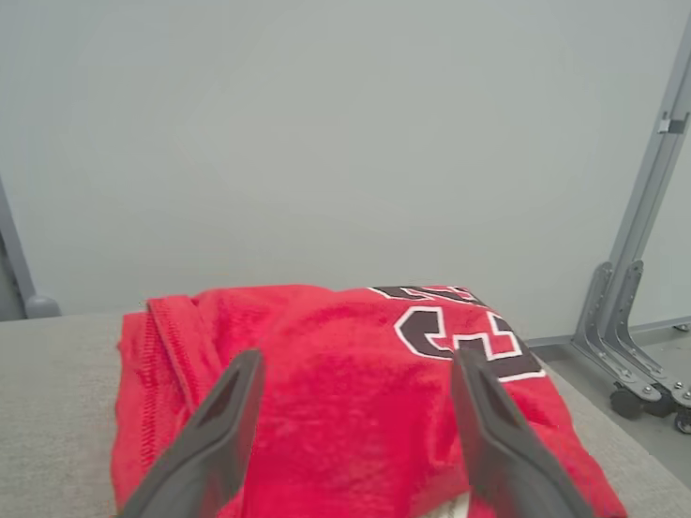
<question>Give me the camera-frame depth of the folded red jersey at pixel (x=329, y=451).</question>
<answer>16.9 centimetres</answer>
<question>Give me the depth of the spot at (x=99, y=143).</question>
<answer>60.7 centimetres</answer>
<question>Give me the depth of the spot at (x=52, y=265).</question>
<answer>64.3 centimetres</answer>
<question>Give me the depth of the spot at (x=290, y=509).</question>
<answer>15.1 centimetres</answer>
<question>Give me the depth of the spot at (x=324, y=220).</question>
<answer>72.1 centimetres</answer>
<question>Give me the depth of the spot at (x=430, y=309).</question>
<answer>24.7 centimetres</answer>
